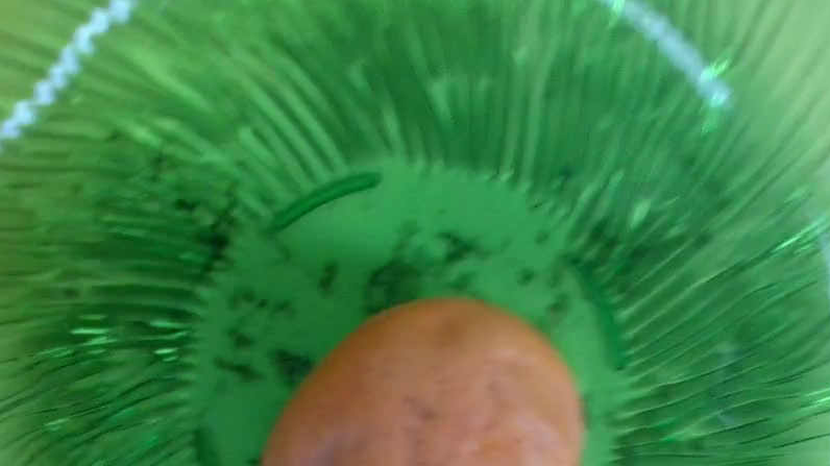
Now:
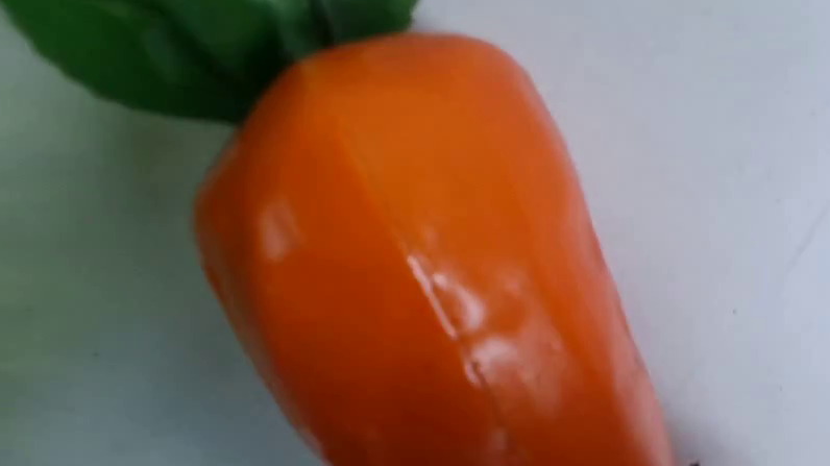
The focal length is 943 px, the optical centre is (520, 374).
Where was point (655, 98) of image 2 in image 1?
out of view
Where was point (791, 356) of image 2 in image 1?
out of view
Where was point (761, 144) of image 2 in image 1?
out of view
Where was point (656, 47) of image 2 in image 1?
out of view
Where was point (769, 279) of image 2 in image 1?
out of view
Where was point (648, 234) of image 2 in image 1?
out of view
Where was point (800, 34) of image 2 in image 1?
out of view
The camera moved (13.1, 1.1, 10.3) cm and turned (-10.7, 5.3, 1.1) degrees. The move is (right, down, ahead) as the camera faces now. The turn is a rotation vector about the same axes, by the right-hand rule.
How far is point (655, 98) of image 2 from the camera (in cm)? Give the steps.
Match in image 1: out of view, so can't triangulate
Estimated depth ≈ 13.1 cm
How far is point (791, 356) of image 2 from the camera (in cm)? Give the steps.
Match in image 1: out of view, so can't triangulate
Estimated depth ≈ 14.3 cm
